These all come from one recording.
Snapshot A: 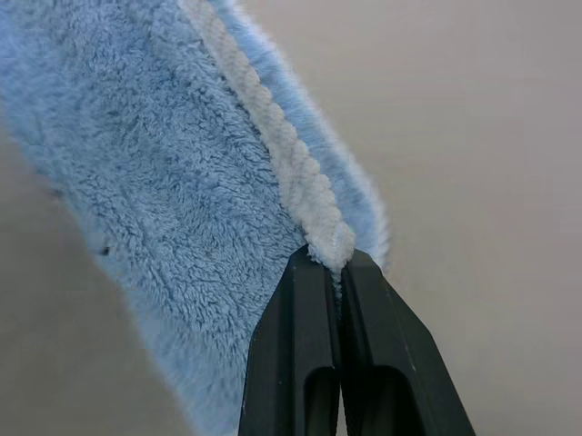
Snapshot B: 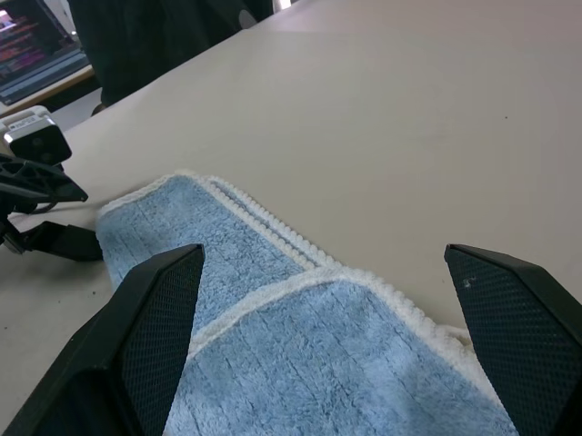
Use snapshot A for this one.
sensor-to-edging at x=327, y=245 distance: 8 centimetres
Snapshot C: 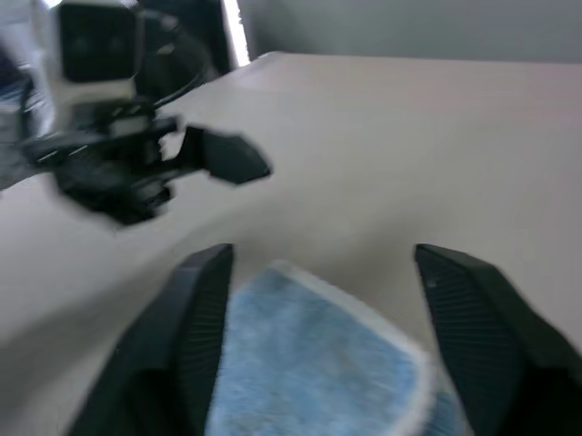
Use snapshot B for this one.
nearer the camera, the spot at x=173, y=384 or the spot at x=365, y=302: the spot at x=173, y=384
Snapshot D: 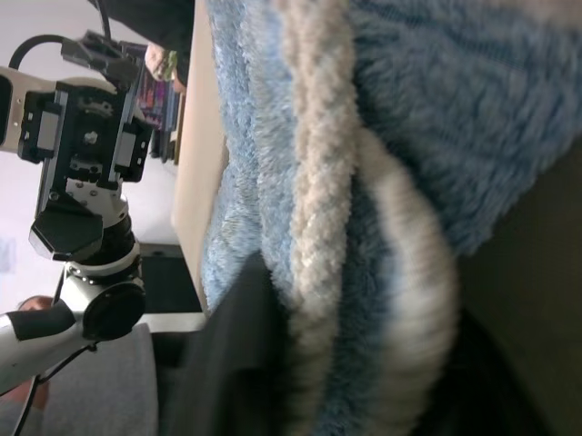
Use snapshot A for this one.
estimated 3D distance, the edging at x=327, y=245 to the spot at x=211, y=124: 5 centimetres
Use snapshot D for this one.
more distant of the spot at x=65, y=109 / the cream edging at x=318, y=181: the spot at x=65, y=109
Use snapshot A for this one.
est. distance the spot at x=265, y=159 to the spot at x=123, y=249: 5 centimetres
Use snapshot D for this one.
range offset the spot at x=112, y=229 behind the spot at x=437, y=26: 24 centimetres
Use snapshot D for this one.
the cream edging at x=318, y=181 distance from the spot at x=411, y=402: 4 centimetres
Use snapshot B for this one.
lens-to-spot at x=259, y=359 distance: 16 centimetres
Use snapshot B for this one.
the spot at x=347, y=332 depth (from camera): 16 centimetres
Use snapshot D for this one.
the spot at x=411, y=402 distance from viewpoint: 6 centimetres
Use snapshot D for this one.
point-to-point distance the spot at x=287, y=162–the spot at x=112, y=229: 28 centimetres
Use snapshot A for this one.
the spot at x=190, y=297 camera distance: 10 centimetres
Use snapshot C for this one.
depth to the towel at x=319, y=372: 20 centimetres
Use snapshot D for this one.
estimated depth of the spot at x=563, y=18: 6 centimetres
